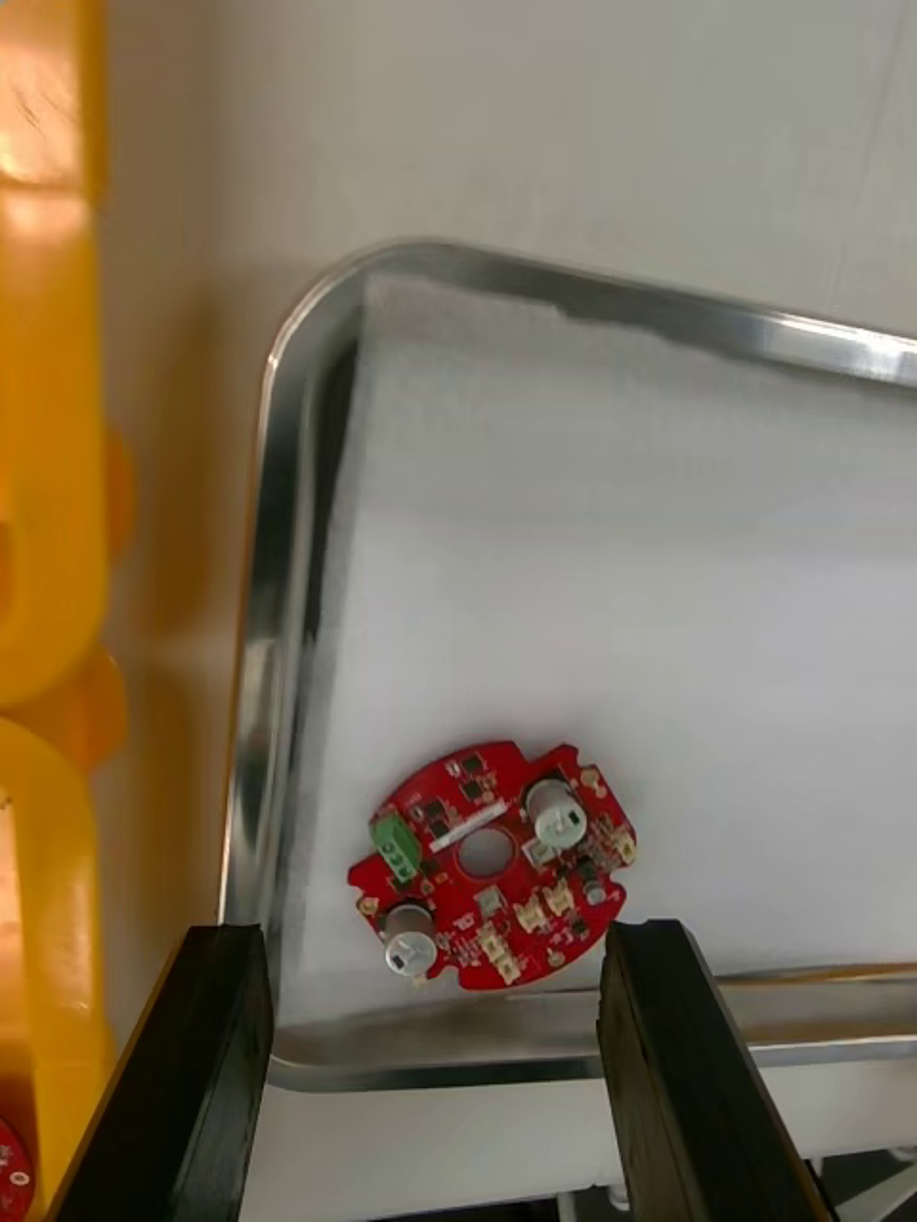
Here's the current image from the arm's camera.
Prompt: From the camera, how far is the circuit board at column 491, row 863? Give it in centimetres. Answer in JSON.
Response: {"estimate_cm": 25.0}

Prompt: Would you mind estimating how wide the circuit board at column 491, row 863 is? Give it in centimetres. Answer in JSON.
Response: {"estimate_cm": 9.1}

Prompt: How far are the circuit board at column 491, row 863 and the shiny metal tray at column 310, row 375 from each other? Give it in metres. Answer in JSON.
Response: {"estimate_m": 0.168}

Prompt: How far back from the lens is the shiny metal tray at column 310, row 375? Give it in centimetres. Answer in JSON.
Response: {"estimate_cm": 17.1}

